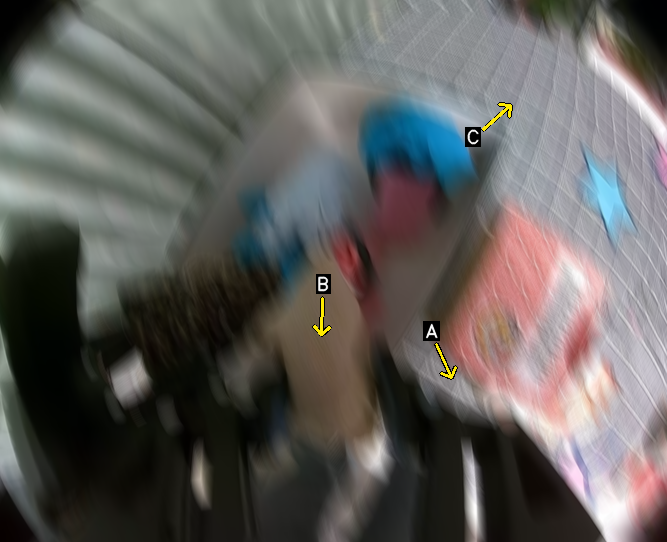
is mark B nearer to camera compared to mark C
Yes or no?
yes
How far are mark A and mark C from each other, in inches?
approximately 13.5 inches
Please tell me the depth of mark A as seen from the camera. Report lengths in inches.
approximately 9.0 inches
